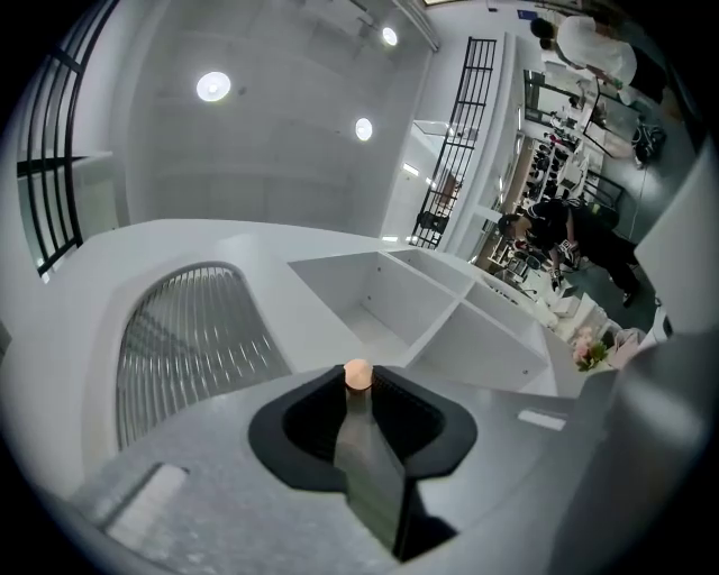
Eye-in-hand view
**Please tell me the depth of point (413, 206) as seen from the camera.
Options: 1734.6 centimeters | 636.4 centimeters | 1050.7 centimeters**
636.4 centimeters

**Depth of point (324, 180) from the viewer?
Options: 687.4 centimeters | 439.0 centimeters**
439.0 centimeters

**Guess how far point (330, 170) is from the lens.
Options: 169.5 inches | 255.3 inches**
169.5 inches

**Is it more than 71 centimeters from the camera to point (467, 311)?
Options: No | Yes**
No

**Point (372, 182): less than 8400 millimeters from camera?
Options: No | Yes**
Yes

